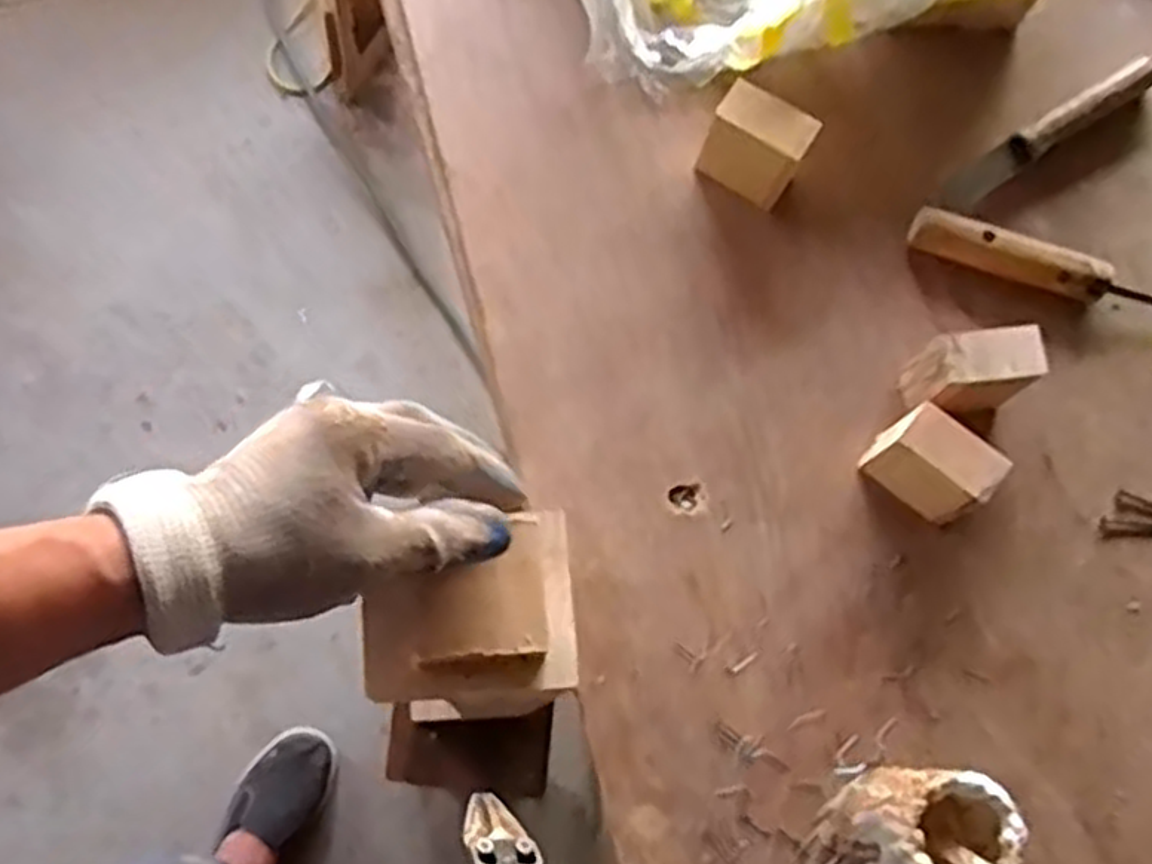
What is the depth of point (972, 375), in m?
0.603
